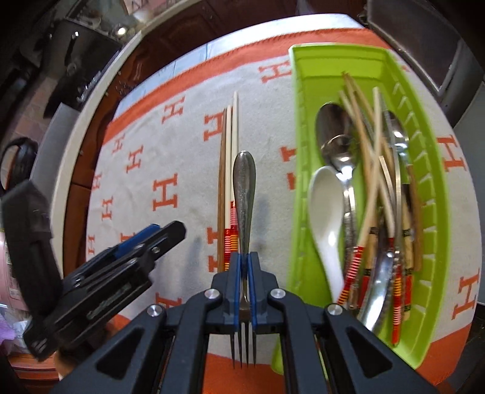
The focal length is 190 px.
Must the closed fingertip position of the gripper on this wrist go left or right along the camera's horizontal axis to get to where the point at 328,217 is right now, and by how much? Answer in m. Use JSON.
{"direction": "right", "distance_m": 0.065}

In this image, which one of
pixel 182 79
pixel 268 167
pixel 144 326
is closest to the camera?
pixel 144 326

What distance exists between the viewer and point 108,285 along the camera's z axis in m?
0.076

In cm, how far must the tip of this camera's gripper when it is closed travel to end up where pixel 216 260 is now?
5.6

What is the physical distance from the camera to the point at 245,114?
0.198 m

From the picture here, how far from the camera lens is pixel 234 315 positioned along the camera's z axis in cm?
6.9

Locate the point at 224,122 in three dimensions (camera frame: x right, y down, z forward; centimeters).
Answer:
(-2.3, -10.4, 20.5)

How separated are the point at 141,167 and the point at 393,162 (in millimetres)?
321

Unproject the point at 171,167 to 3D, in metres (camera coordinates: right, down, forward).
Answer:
(-0.095, -0.054, 0.228)

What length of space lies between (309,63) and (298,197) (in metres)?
0.170

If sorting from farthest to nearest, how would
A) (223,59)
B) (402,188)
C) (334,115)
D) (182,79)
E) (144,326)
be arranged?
1. (182,79)
2. (223,59)
3. (334,115)
4. (402,188)
5. (144,326)

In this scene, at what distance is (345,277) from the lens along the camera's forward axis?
110 mm

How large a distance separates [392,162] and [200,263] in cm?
20.1

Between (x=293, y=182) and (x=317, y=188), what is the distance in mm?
39

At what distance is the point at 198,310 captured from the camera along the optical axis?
67 millimetres

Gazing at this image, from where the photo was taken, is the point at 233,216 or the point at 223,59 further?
the point at 223,59

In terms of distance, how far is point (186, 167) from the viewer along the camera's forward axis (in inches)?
8.48

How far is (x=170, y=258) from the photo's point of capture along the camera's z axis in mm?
199

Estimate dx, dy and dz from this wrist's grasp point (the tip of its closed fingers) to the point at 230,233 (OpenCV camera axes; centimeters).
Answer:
(-1.3, -1.4, 4.1)

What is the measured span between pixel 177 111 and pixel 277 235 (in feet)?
0.802

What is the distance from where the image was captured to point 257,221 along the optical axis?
0.548 feet

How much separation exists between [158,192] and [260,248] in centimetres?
15.5

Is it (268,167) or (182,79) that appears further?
(182,79)

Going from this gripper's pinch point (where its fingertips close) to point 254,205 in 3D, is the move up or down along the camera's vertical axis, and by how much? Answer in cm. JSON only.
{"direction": "up", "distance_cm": 3.9}

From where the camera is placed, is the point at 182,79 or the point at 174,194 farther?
the point at 182,79

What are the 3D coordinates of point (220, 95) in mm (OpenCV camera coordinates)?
(-32, -159, 223)

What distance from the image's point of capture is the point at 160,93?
29.8 centimetres
